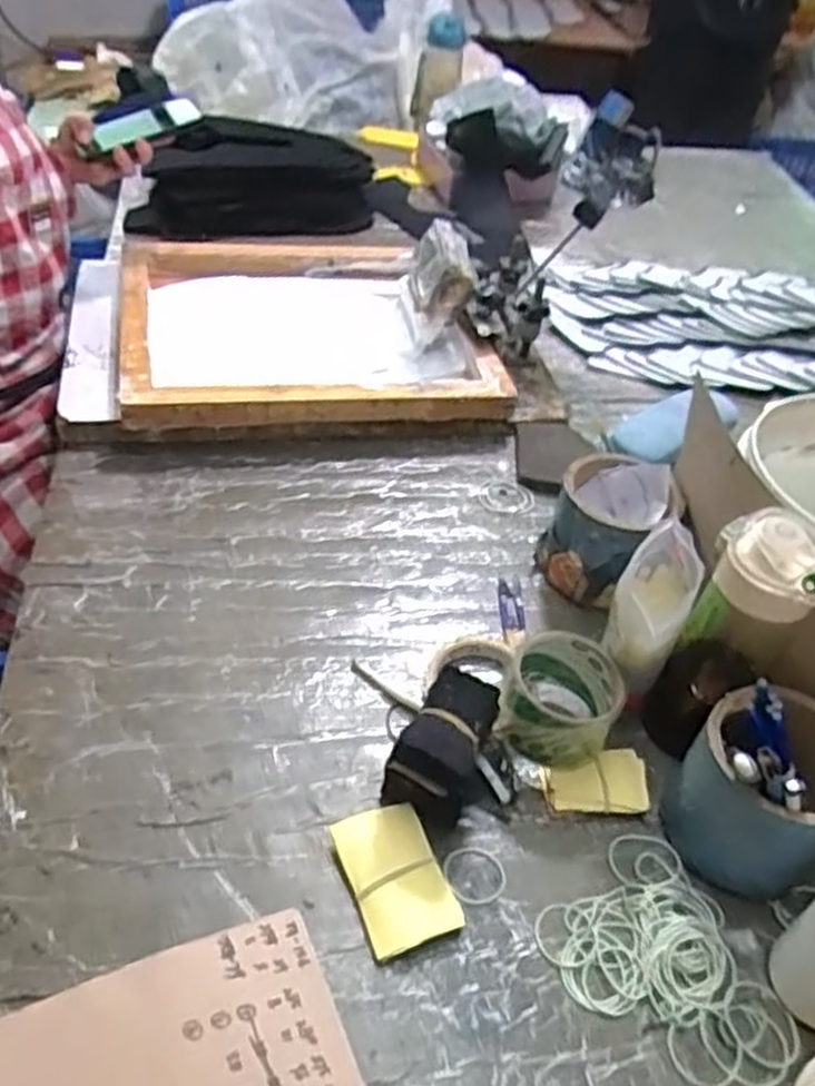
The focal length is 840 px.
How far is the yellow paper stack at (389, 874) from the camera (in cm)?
56.7
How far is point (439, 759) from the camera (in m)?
0.569
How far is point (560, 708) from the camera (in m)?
0.613
